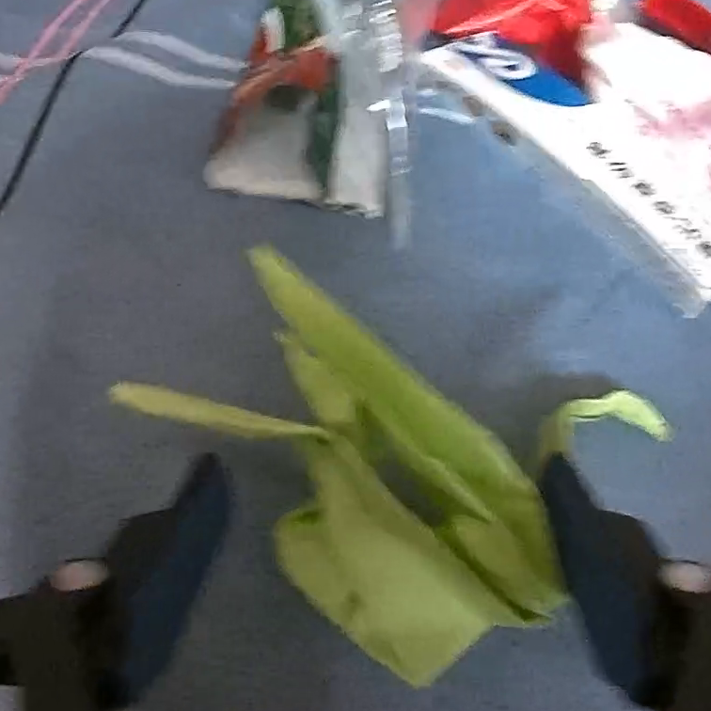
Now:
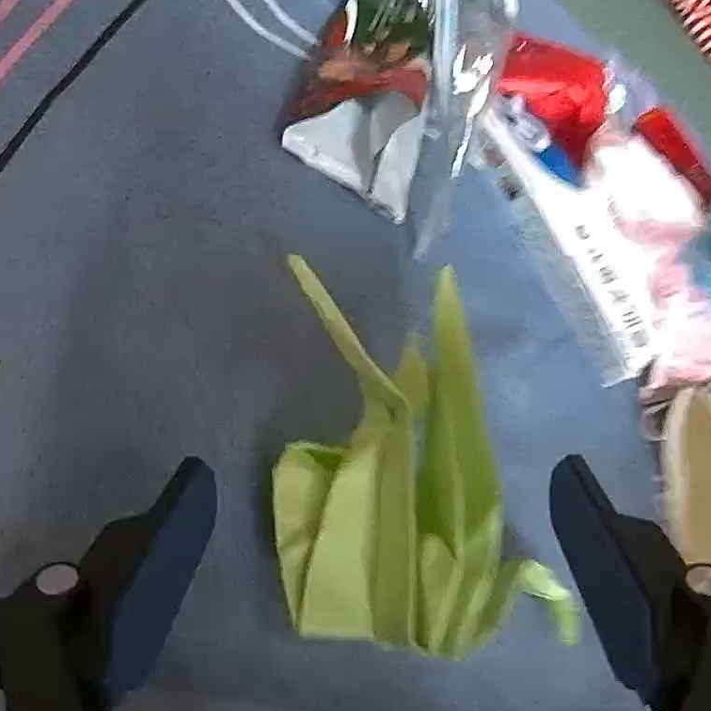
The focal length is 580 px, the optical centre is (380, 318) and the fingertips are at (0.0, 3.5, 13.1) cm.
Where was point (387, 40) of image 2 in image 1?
[311, 34]
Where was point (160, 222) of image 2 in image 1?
[107, 309]
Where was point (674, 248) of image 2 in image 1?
out of view
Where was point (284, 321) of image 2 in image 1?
[251, 368]
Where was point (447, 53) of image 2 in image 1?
[333, 17]
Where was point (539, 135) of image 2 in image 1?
[518, 64]
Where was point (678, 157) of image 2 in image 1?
[694, 29]
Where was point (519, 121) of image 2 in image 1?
[490, 56]
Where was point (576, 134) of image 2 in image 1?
[565, 47]
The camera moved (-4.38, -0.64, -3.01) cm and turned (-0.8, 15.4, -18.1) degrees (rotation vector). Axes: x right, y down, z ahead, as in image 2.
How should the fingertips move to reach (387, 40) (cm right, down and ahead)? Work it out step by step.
Same point in image 1: (311, 34)
Lens distortion: large, but it has little effect on this depth
Without the rotation = (311, 34) rotated by (0.8, -15.4, 18.1) degrees = (247, -23)
Disparity in x = 247 - 387 = -140 px
Pixels from centre = 247 - 380 = -133 px
Depth = (focal length · move right - pixels from centre · move ahead) / disparity = (580 · (-4.38) - (-133) · (-3.01)) / (-140) = (-2540.4 - 400.33) / (-140) = -2940.73 / (-140) = 21.0 cm
Right of the camera ≈ 0.3 cm
Down from the camera ≈ -11.0 cm
Offset = (right, down, depth) - fingertips = (0.3, -11.0, 21.0) - (0.0, 3.5, 13.1) = (0.3, -14.5, 7.9) cm
Between the fingers? no
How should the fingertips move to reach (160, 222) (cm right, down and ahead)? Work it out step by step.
Same point in image 1: (107, 309)
Lens distortion: large, but it has little effect on this depth
Without the rotation = (107, 309) rotated by (0.8, -15.4, 18.1) degrees = (-92, 171)
Disparity in x = -92 - 160 = -252 px
Pixels from centre = -92 - 380 = -472 px
Depth = (focal length · move right - pixels from centre · move ahead) / disparity = (580 · (-4.38) - (-472) · (-3.01)) / (-252) = (-2540.4 - 1420.72) / (-252) = -3961.12 / (-252) = 15.7 cm
Right of the camera ≈ -6.3 cm
Down from the camera ≈ -2.8 cm
Offset = (right, down, depth) - fingertips = (-6.3, -2.8, 15.7) - (0.0, 3.5, 13.1) = (-6.3, -6.3, 2.6) cm
Between the fingers? no
